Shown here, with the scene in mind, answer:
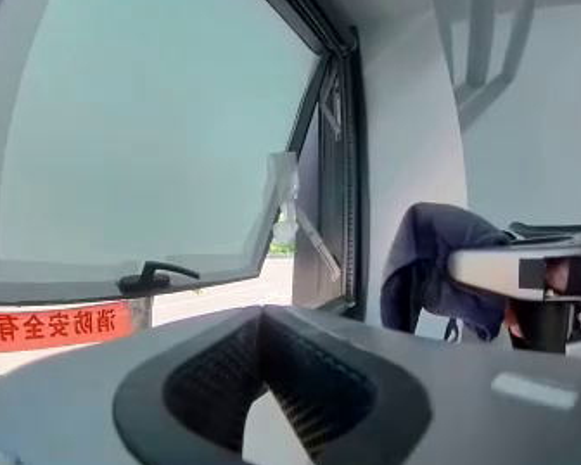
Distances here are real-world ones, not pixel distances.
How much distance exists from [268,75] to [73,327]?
4.423 m

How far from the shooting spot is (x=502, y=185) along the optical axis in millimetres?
1380

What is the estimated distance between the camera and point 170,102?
17.57 inches

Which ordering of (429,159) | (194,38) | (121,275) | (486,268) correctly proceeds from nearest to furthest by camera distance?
(486,268) < (194,38) < (121,275) < (429,159)

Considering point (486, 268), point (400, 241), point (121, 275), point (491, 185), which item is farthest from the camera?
point (491, 185)

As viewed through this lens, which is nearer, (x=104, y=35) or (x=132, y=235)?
(x=104, y=35)

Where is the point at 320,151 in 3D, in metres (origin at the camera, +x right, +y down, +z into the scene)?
(0.099, -0.255, 0.798)

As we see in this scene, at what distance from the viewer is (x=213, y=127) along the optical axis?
554 millimetres

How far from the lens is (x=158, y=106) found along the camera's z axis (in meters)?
0.428

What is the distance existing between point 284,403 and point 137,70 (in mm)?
522

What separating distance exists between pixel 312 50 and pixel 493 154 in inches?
54.89

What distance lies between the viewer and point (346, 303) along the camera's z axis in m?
0.707

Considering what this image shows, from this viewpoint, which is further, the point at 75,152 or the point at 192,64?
the point at 192,64

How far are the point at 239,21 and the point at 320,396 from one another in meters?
0.689

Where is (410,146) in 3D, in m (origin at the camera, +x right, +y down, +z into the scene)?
(0.337, -0.228, 0.666)

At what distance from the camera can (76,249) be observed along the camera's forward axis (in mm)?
407

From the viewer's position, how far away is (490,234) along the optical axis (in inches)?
6.64

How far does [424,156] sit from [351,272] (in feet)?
1.208

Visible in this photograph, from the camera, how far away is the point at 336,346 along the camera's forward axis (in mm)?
82

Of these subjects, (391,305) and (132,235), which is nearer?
(391,305)

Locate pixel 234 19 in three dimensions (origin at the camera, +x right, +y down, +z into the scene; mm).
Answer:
(-125, -489, 470)

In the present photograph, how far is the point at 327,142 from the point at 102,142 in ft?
2.020

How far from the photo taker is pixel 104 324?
3488 mm
